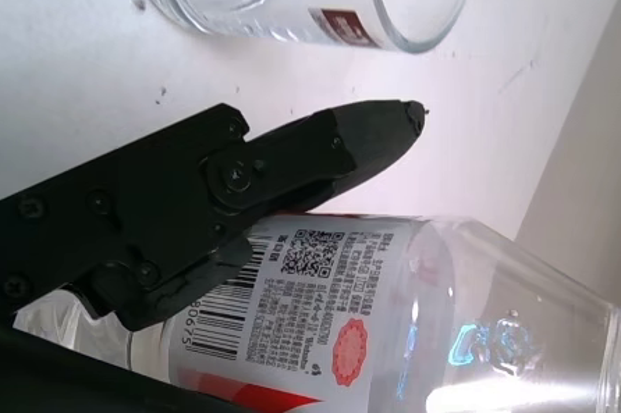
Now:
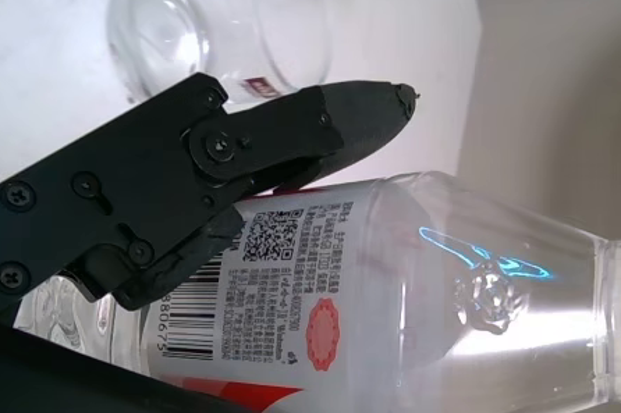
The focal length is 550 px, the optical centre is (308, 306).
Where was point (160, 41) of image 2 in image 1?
out of view
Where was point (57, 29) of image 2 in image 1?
out of view
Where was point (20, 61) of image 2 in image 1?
out of view
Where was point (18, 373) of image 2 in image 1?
on the gripper
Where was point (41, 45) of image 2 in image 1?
out of view
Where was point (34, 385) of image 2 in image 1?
on the gripper
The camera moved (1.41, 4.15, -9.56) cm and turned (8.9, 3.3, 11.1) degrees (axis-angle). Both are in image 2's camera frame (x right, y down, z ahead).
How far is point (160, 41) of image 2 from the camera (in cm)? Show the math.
In image 1: out of view, so can't triangulate
Depth: about 27.1 cm
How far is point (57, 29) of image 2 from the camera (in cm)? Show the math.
In image 1: out of view, so can't triangulate
Depth: about 23.4 cm
